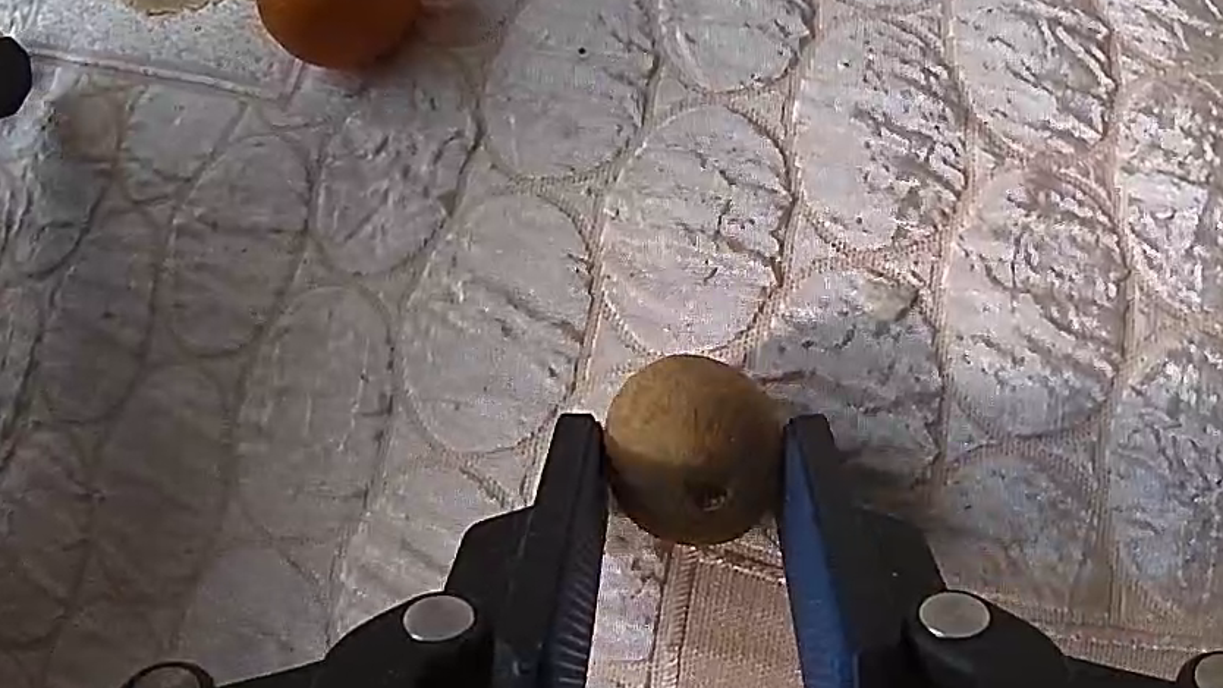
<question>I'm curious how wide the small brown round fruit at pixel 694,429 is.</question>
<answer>Best guess: 0.02m.</answer>
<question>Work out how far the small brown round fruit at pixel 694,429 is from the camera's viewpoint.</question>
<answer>Depth: 0.11m.</answer>
